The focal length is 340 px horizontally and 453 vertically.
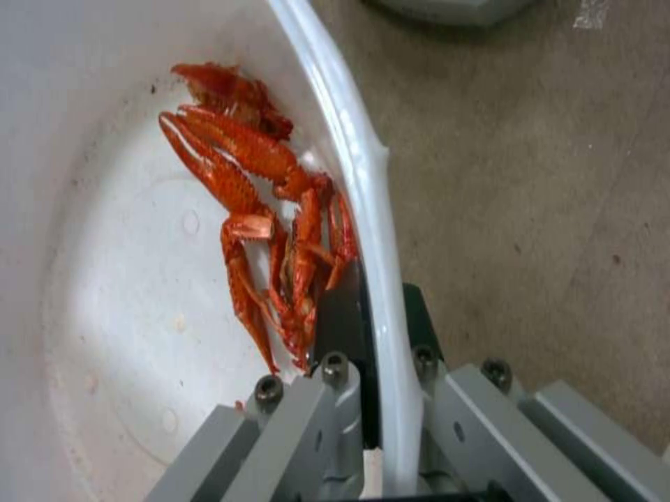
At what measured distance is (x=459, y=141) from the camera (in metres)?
0.67

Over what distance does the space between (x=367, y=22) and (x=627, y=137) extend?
50.0 centimetres

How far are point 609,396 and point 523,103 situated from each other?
0.43 metres

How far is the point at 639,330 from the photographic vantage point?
0.59m

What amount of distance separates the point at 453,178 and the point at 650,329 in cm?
38.8

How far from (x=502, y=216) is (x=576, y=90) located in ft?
0.66

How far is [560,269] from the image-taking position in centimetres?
62.5

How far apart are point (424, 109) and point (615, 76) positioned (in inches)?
12.54

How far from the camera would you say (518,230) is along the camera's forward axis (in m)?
0.64

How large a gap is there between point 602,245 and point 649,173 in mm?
111

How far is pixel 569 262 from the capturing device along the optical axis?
2.031 ft

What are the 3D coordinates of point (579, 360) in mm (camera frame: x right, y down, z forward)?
(453, 151, 627)

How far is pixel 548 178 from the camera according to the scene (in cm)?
62.0

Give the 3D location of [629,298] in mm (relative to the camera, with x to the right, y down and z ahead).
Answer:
(517, 62, 595)

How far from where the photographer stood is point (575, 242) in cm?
61.4

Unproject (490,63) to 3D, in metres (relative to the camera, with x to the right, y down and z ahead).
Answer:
(0.292, -0.268, 0.638)

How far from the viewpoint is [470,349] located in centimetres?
69.6

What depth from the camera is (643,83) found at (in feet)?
1.86
